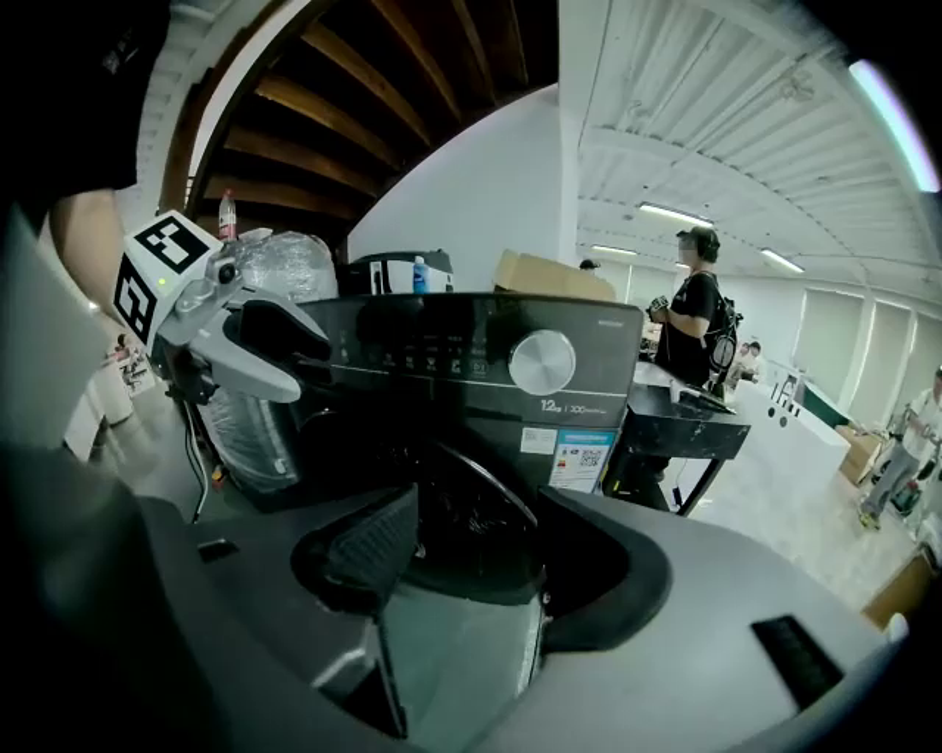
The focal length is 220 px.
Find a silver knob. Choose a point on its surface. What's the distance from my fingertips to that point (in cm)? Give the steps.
Where the fingertips would meet: at (461, 482), depth ~ 10.7 cm
Silver knob: at (540, 362), depth ~ 20.6 cm
Ahead = object depth - fingertip depth = 20.6 - 10.7 = 9.9 cm
Right of the fingertips ~ 6.9 cm
Down from the fingertips ~ -6.8 cm
Total distance = sqrt(ahead**2 + right**2 + down**2) = sqrt(9.9**2 + 6.9**2 + (-6.8)**2) = 13.9 cm
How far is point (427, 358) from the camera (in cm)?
24.8
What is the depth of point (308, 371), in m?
0.319
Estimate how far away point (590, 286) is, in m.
0.898
